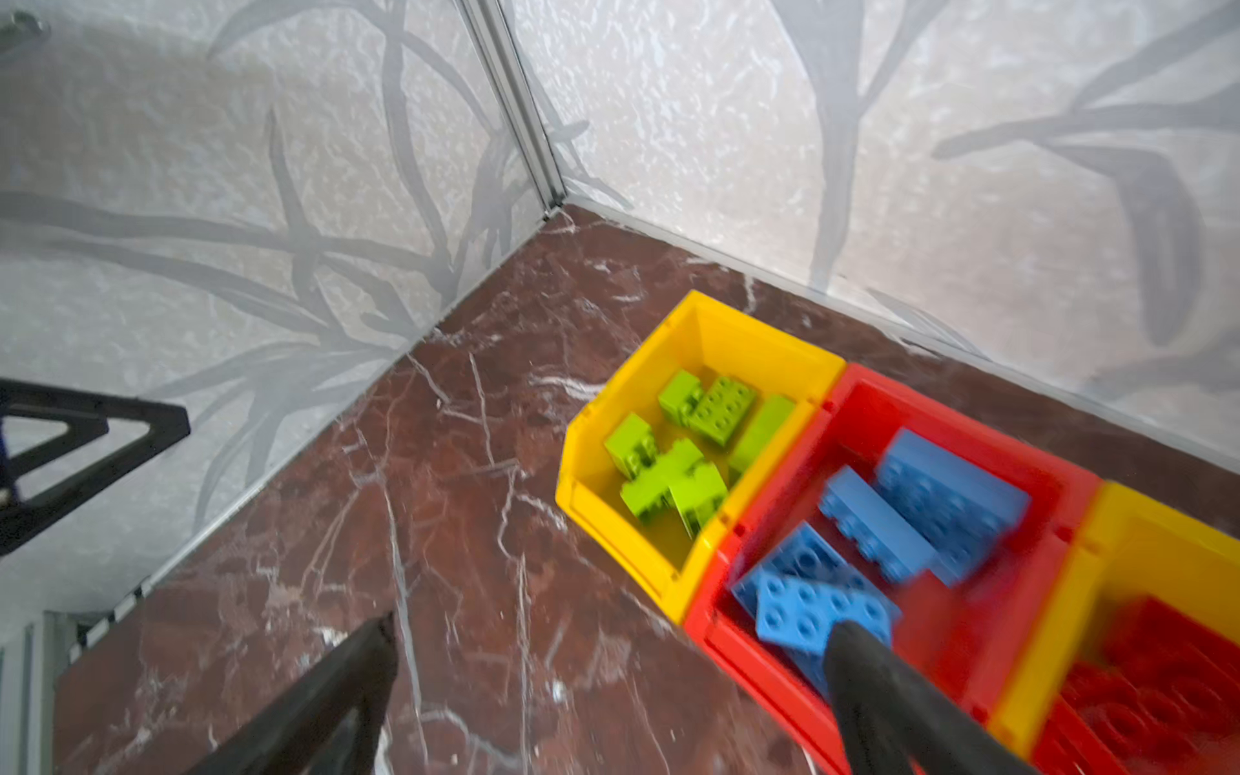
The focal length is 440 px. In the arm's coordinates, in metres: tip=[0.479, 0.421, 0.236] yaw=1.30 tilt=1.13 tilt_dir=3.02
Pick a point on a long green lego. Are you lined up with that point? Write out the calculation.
Long green lego: at (643, 493)
Where the gripper would land, going straight down: (705, 702)
Error right in the image ≈ -0.023 m
Error up in the image ≈ 0.114 m
Image right, in the arm's axes = (cos(yaw), sin(yaw)) = (cos(1.30), sin(1.30)) = (0.267, 0.964)
Image up, in the arm's axes = (-sin(yaw), cos(yaw)) = (-0.964, 0.267)
Move = error right × image right + error up × image up = -0.023 × (0.267, 0.964) + 0.114 × (-0.964, 0.267) = (-0.116, 0.008) m
Goal = tip + move = (0.479, 0.421) + (-0.116, 0.008) = (0.363, 0.429) m
Distance to move = √((-0.116)² + 0.008²) = 0.116 m
Lined up (within 0.02 m)? 0.116 ≥ 0.02, so no
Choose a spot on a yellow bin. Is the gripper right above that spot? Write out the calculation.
Yellow bin: at (708, 340)
Where the gripper would land, going straight down: (705, 702)
Error right in the image ≈ 0.040 m
Error up in the image ≈ 0.226 m
Image right, in the arm's axes = (cos(yaw), sin(yaw)) = (cos(1.30), sin(1.30)) = (0.267, 0.964)
Image up, in the arm's axes = (-sin(yaw), cos(yaw)) = (-0.964, 0.267)
Move = error right × image right + error up × image up = 0.040 × (0.267, 0.964) + 0.226 × (-0.964, 0.267) = (-0.207, 0.099) m
Goal = tip + move = (0.479, 0.421) + (-0.207, 0.099) = (0.272, 0.520) m
Distance to move = √((-0.207)² + 0.099²) = 0.229 m
Lined up (within 0.02 m)? 0.229 ≥ 0.02, so no
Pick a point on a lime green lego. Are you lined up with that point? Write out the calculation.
Lime green lego: at (721, 410)
Where the gripper would land, going straight down: (705, 702)
Error right in the image ≈ 0.040 m
Error up in the image ≈ 0.175 m
Image right, in the arm's axes = (cos(yaw), sin(yaw)) = (cos(1.30), sin(1.30)) = (0.267, 0.964)
Image up, in the arm's axes = (-sin(yaw), cos(yaw)) = (-0.964, 0.267)
Move = error right × image right + error up × image up = 0.040 × (0.267, 0.964) + 0.175 × (-0.964, 0.267) = (-0.158, 0.085) m
Goal = tip + move = (0.479, 0.421) + (-0.158, 0.085) = (0.321, 0.506) m
Distance to move = √((-0.158)² + 0.085²) = 0.179 m
Lined up (within 0.02 m)? 0.179 ≥ 0.02, so no
